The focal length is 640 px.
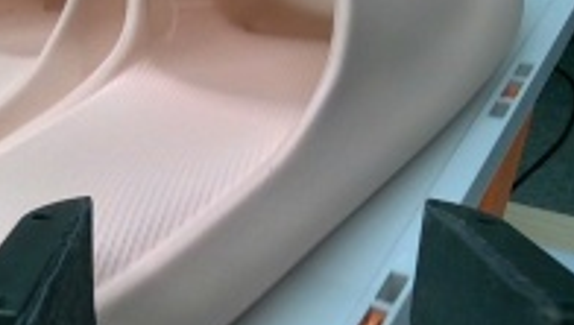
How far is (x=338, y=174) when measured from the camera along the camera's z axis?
0.523ft

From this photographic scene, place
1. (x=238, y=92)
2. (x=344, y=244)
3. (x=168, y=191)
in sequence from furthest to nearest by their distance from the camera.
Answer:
(x=238, y=92) > (x=344, y=244) > (x=168, y=191)

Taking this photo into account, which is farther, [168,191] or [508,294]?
[168,191]

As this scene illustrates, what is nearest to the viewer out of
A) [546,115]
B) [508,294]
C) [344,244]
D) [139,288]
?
[508,294]

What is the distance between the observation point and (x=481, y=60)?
20.7cm

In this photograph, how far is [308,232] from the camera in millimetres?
155

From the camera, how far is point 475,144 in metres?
0.20

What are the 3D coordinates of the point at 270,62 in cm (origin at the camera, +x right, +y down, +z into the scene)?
(-0.6, -3.3, 21.4)

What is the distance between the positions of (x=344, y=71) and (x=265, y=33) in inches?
3.50

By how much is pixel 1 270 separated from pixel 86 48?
15.5 centimetres

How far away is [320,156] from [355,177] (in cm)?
1.5

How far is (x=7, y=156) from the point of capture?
16.6cm

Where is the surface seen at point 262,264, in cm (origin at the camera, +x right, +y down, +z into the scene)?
(-0.6, 2.3, 14.4)

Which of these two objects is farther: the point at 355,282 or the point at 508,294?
the point at 355,282

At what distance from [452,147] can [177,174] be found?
8.7 cm

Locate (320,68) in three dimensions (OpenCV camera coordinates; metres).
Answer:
(0.010, -0.030, 0.209)

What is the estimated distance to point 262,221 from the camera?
0.468ft

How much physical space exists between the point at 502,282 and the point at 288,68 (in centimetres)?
14.0

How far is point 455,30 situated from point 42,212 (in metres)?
0.14

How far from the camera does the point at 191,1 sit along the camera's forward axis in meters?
0.22

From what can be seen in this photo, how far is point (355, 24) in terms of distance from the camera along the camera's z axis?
0.519ft

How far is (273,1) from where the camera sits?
254 mm
